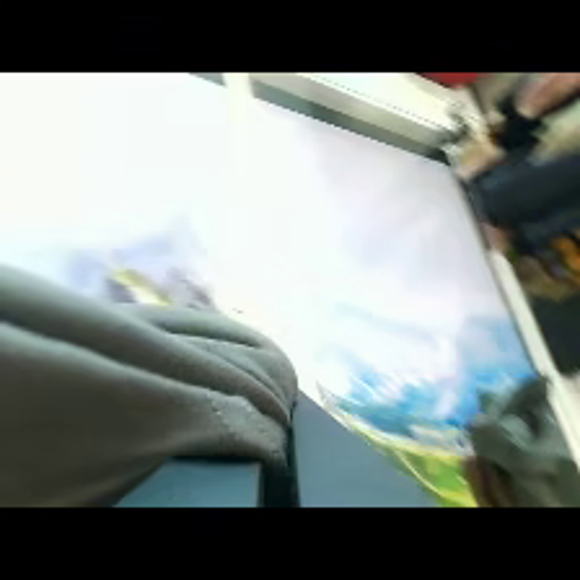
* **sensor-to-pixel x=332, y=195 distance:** 104.6 cm.
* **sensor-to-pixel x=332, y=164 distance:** 108.6 cm.
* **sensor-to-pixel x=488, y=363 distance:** 106.1 cm.
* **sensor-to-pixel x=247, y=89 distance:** 105.7 cm.
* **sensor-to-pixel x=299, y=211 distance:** 98.0 cm.
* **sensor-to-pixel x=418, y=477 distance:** 84.7 cm.
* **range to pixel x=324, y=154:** 108.8 cm.
